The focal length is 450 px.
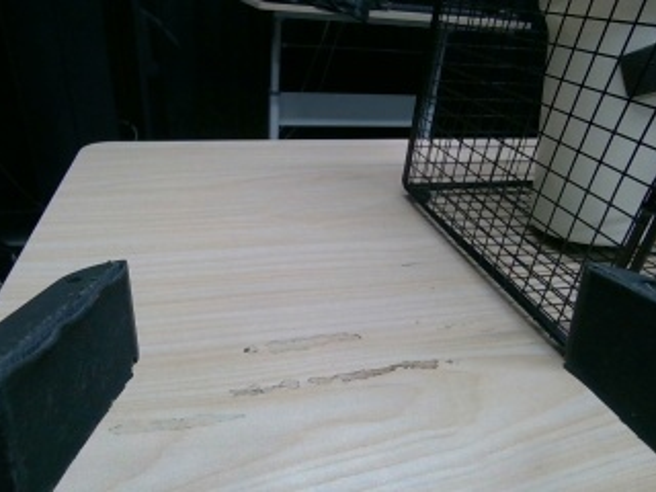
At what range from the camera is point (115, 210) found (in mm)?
336

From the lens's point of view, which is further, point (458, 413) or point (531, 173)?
point (531, 173)

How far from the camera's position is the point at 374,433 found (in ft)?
0.585

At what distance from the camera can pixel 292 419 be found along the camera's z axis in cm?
18.2

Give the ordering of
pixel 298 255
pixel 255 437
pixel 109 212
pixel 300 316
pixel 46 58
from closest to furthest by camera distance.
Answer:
pixel 255 437, pixel 300 316, pixel 298 255, pixel 109 212, pixel 46 58

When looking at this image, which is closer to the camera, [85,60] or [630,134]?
[630,134]

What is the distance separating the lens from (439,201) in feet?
1.265

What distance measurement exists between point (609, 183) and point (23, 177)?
1.535 metres

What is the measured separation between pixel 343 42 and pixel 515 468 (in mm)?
2200

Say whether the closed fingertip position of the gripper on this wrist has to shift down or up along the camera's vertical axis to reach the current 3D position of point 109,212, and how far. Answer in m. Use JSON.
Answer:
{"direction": "up", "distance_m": 0.033}

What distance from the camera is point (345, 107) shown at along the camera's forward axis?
204.3cm

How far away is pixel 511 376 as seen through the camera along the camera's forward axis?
213mm

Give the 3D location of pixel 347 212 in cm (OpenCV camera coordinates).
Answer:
(1.5, -2.7, 35.9)

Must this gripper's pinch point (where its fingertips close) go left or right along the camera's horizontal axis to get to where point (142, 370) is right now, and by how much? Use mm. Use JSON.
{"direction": "left", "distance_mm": 90}

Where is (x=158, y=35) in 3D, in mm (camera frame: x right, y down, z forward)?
(-683, -847, 1761)

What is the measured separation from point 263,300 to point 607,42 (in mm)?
261

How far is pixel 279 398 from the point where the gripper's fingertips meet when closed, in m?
0.100

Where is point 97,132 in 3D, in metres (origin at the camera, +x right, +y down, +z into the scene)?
(-0.709, -0.350, 1.336)

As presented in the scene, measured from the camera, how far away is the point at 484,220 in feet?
1.184

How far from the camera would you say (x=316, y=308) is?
0.814 ft

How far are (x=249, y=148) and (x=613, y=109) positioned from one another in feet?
1.084

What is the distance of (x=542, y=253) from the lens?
0.290m

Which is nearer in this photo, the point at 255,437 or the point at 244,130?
the point at 255,437

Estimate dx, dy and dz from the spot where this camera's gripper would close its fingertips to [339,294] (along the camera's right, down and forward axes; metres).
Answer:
(0.001, 0.021, 0.148)

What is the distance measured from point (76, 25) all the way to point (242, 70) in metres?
0.834

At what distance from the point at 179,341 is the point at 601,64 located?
0.301 meters

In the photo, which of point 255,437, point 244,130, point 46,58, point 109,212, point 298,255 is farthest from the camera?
point 244,130
